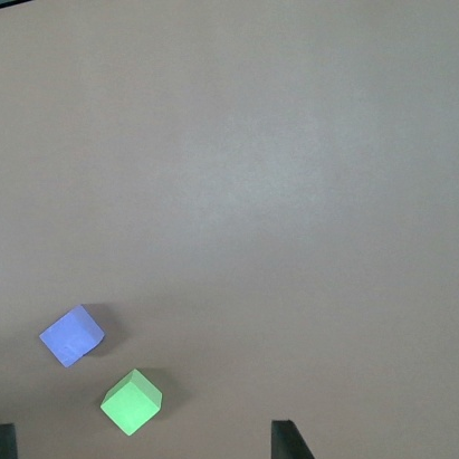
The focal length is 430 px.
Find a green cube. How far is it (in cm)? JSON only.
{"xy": [133, 401], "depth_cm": 60.1}
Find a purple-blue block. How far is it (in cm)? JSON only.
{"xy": [74, 335], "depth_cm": 59.8}
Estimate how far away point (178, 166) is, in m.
0.63
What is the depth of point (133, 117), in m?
0.62
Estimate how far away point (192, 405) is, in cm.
66.1
